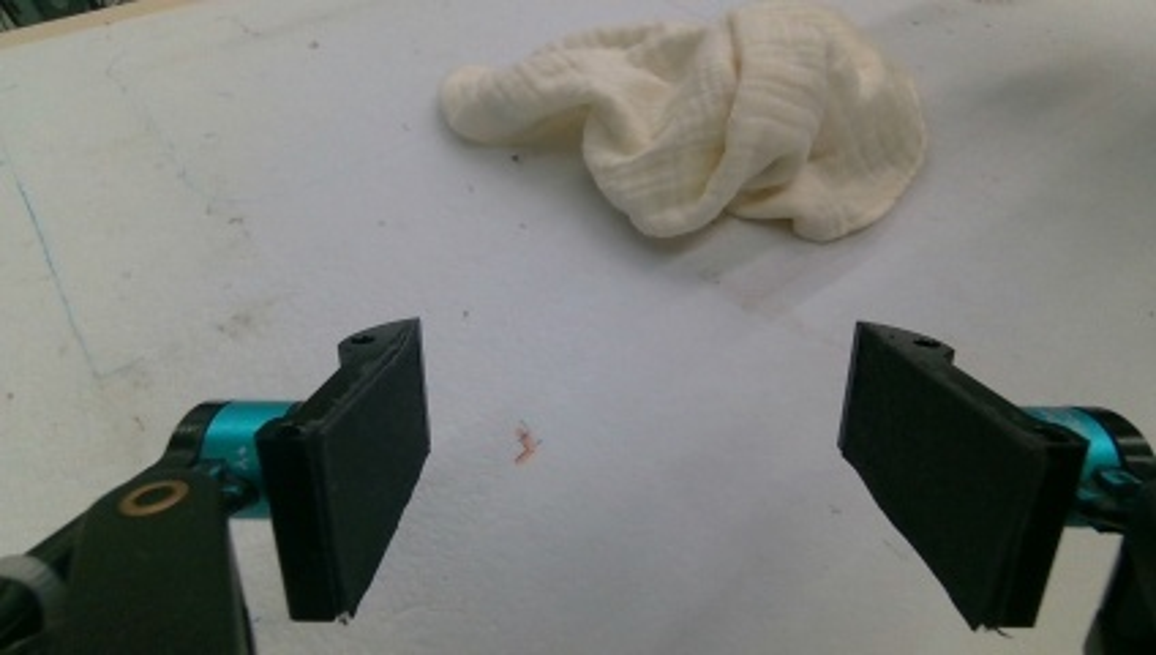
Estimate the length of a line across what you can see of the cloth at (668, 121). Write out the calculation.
True size ≈ 20.5 cm
Opposite edges: (448, 121), (920, 121)
Apparent size = 920 − 448 = 472 px
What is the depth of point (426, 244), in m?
0.22
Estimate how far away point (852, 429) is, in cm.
10.2
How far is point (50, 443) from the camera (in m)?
0.17
